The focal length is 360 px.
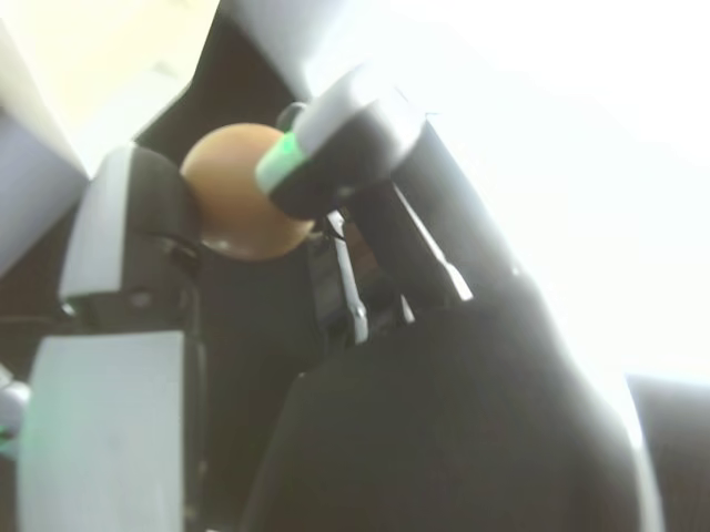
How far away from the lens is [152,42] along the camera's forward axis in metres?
0.23

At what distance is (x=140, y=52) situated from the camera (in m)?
0.23

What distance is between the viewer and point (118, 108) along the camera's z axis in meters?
0.29

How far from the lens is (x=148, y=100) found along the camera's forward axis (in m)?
0.31
